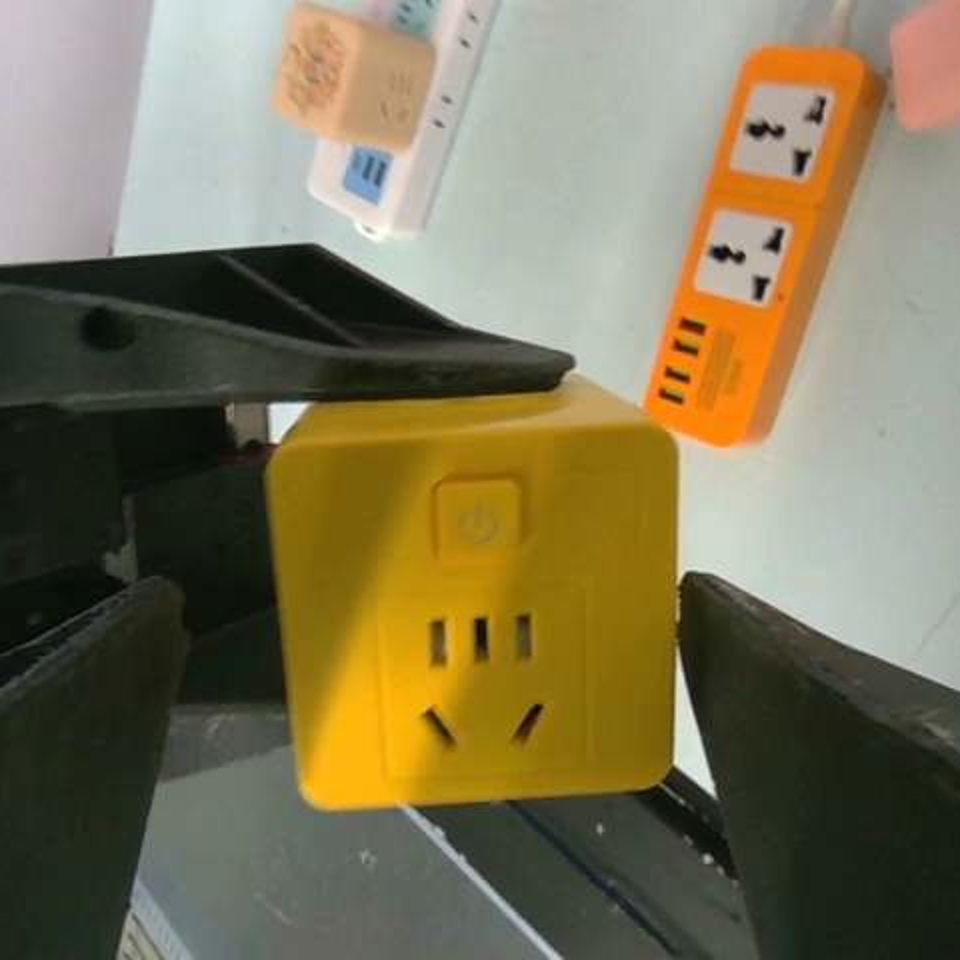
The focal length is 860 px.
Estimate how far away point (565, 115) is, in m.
0.434
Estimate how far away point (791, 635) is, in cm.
10.8
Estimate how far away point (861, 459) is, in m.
0.359
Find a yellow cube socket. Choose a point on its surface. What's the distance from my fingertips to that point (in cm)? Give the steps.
Where the fingertips would meet: pixel (429, 582), depth ~ 14.9 cm
Yellow cube socket: pixel (477, 515), depth ~ 11.8 cm
Ahead = object depth - fingertip depth = 11.8 - 14.9 = -3.1 cm
Right of the fingertips ~ 0.7 cm
Down from the fingertips ~ -1.3 cm
Distance = sqrt(ahead**2 + right**2 + down**2) = sqrt((-3.1)**2 + 0.7**2 + (-1.3)**2) = 3.4 cm
